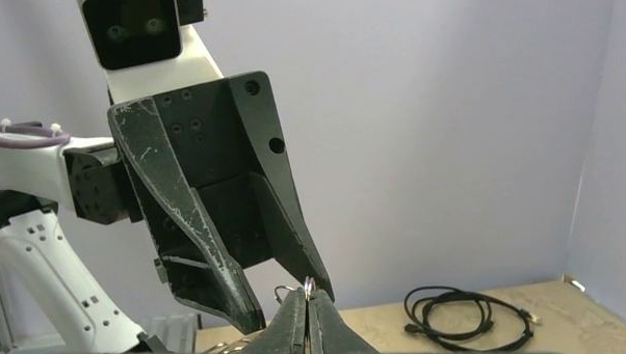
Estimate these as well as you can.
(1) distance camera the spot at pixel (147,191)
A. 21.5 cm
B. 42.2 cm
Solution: A
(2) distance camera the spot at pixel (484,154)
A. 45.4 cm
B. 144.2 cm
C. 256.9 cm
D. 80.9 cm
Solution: D
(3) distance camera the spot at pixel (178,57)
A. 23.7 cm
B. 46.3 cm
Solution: A
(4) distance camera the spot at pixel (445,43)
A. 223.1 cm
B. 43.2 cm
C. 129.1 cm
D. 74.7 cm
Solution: D
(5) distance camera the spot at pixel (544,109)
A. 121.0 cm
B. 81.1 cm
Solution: B
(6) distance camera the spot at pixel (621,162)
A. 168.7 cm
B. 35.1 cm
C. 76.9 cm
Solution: C
